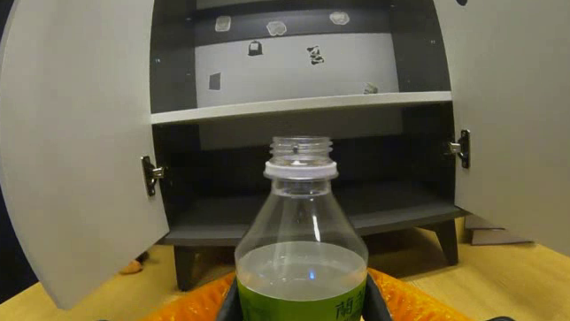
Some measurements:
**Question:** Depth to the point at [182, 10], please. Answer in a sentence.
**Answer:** The estimated depth of the point at [182, 10] from the camera is 49.5 centimetres.

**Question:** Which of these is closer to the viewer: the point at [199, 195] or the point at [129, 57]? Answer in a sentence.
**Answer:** Checking the point at [199, 195] against the point at [129, 57], the one with less depth is the point at [129, 57].

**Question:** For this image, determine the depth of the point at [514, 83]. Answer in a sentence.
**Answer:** The point at [514, 83] is at a depth of 21.4 centimetres.

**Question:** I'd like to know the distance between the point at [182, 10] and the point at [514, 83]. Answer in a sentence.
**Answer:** distance from the point at [182, 10] to the point at [514, 83] is roughly 60.6 centimetres

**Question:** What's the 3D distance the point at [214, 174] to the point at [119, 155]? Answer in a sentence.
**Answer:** As the crow flies, the point at [214, 174] to the point at [119, 155] is 33.7 centimetres.

